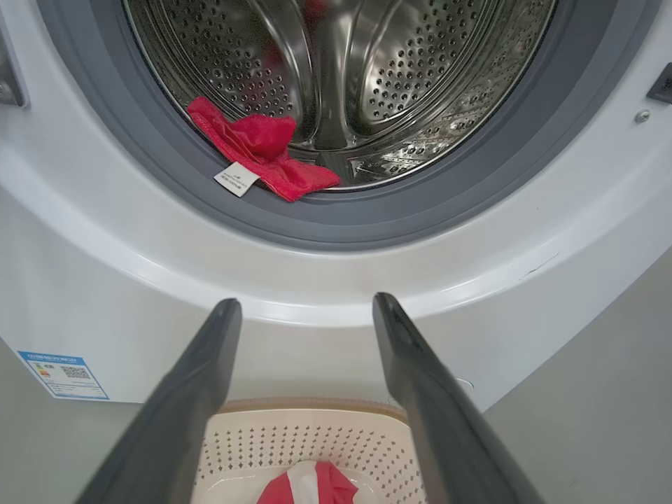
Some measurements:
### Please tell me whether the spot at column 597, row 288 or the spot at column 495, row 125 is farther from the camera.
spot at column 597, row 288

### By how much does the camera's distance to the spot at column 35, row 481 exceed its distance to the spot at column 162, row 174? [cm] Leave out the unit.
13.0

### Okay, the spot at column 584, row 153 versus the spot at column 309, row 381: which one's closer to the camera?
spot at column 584, row 153

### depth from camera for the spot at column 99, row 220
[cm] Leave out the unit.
23.0

